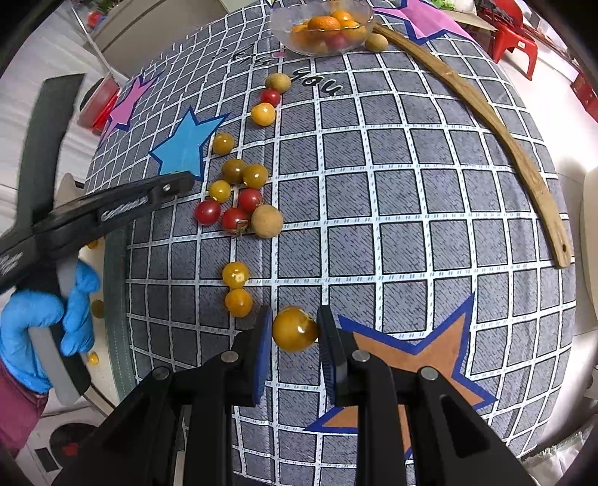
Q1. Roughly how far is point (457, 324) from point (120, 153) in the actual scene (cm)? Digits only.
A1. 51.1

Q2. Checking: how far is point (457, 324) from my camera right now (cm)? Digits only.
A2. 13.0

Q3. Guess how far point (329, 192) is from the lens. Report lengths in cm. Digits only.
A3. 17.2

